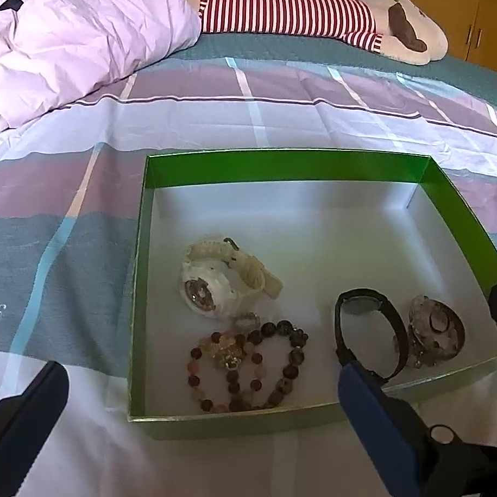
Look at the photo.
Not the length, the width: how wide is the white watch?
1: 43 millimeters 2: 85 millimeters 3: 61 millimeters

3

Depth of the white watch from the viewer?
1: 136 millimeters 2: 239 millimeters

2

Distance of the shallow green box from the lens?
1: 273 millimeters 2: 118 millimeters 3: 78 millimeters 4: 180 millimeters

1

